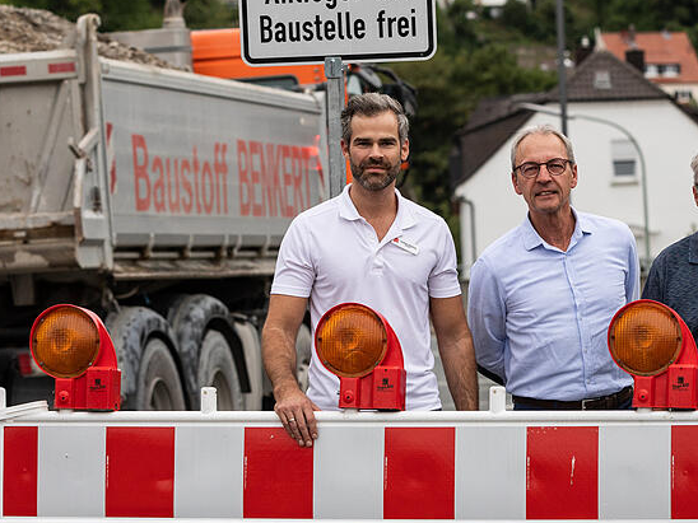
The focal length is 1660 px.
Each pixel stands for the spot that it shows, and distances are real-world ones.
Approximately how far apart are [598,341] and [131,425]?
148 cm

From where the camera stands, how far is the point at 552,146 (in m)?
4.85

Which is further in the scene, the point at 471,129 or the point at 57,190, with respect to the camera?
the point at 471,129

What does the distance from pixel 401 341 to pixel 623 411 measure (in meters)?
0.94

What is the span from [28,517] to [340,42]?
2.31 meters

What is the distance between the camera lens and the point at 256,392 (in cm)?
1251

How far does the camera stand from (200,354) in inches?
449

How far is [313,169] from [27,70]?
14.9 feet

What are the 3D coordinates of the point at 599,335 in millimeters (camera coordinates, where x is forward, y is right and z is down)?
(4871, 733, 216)

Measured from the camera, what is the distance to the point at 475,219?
72.6 m

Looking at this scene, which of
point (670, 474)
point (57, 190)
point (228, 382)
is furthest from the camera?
point (228, 382)

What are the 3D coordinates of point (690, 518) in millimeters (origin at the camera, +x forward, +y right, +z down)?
(3954, 812, 611)

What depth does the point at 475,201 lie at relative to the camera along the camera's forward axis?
238 ft

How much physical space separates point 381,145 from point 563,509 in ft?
4.11

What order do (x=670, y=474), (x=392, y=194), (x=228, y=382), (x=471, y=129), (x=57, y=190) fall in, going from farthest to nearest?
(x=471, y=129) > (x=228, y=382) > (x=57, y=190) > (x=392, y=194) > (x=670, y=474)

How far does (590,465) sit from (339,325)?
27.1 inches

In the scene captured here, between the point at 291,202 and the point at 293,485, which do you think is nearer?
the point at 293,485

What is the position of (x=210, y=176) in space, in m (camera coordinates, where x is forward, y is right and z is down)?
(11.74, -0.98, -0.60)

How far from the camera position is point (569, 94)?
72893 mm

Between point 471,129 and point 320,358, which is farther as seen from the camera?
point 471,129

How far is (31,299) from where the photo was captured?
32.0 ft

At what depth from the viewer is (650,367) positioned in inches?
154

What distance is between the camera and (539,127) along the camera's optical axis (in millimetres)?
5005
